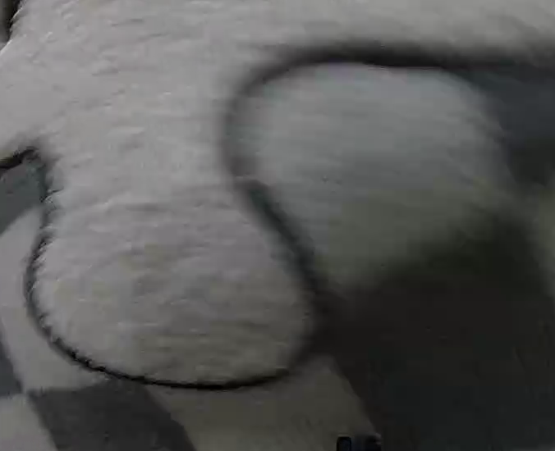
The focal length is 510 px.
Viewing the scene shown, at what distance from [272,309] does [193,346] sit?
0.026 metres

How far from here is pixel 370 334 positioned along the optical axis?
0.101m

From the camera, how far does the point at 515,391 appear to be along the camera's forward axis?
8.7 cm

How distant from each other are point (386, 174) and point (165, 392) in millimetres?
84

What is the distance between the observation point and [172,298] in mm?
126

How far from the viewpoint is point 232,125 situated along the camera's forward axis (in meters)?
0.112

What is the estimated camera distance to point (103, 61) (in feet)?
0.430

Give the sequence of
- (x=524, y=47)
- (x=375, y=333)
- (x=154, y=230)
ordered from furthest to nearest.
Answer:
(x=154, y=230) > (x=375, y=333) > (x=524, y=47)

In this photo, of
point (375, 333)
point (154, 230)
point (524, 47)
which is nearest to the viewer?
point (524, 47)

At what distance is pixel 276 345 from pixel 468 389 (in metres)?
0.044

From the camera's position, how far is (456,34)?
0.086 metres

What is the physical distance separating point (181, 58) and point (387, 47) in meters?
0.050

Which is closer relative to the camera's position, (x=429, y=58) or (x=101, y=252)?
(x=429, y=58)

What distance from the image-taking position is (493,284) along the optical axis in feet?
0.290

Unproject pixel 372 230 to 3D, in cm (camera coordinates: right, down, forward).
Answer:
(1.9, 0.1, 9.9)

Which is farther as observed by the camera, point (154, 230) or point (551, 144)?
point (154, 230)

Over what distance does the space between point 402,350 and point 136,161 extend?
80 millimetres

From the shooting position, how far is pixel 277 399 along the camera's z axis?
0.114 m

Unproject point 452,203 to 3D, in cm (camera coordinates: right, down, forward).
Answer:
(3.2, -0.5, 9.1)

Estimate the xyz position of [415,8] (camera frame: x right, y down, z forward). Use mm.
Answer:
(24, -43, 89)

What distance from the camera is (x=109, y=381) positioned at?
143 millimetres
